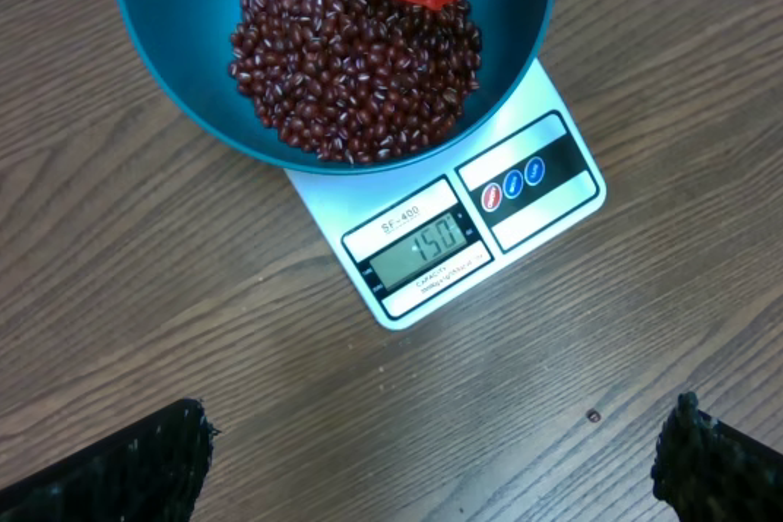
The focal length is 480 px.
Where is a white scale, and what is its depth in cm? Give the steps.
Pixel: (433, 222)
Endpoints: (336, 255), (569, 115)
Size in pixels = √((569 - 336)² + (255 - 115)²) = 272 px
Real size ≈ 15.2 cm
Distance from the camera = focal length × real size / size in pixels = 480 × 15.2 / 272 = 26.8 cm
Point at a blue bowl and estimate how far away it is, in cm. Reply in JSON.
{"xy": [180, 25], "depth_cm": 20.5}
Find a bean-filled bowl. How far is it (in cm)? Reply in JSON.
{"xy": [339, 84], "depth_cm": 21.7}
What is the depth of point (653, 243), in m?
0.292
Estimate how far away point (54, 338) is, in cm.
26.8
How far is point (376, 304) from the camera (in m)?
0.264
